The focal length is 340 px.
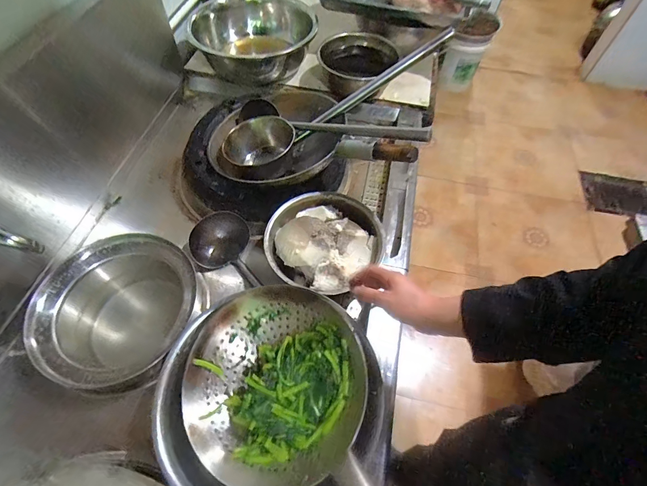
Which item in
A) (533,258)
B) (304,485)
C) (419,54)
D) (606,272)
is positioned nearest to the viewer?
(606,272)

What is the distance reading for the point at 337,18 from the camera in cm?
115.1

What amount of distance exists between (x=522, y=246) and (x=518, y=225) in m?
0.182

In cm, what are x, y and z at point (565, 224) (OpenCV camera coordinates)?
(117.9, -9.0, 166.0)

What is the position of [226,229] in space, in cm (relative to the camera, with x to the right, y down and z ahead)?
(-22.4, -3.2, 78.4)

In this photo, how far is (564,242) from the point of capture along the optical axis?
1.561 metres

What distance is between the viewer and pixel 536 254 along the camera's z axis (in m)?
1.568

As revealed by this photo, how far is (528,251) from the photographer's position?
1.589 meters

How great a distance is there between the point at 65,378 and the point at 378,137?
726 millimetres

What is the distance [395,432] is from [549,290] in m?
1.082

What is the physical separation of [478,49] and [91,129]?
207.5 centimetres

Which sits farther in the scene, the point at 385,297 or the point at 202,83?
the point at 202,83

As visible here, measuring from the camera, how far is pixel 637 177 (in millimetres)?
2011

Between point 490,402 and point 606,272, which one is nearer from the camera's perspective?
point 606,272

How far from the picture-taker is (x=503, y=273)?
5.091 feet

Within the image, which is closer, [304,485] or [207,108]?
[304,485]

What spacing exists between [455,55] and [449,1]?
3.872 ft

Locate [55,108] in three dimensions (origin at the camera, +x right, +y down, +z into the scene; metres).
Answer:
(-0.808, -0.404, 1.027)

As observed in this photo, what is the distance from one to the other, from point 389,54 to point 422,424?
1309 mm

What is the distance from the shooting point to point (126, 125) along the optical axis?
1.125 metres

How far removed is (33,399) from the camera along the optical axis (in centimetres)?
64.0

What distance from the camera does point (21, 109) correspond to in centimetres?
99.3

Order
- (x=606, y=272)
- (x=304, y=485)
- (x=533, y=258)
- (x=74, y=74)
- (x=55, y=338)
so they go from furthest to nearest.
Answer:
(x=533, y=258)
(x=74, y=74)
(x=55, y=338)
(x=304, y=485)
(x=606, y=272)
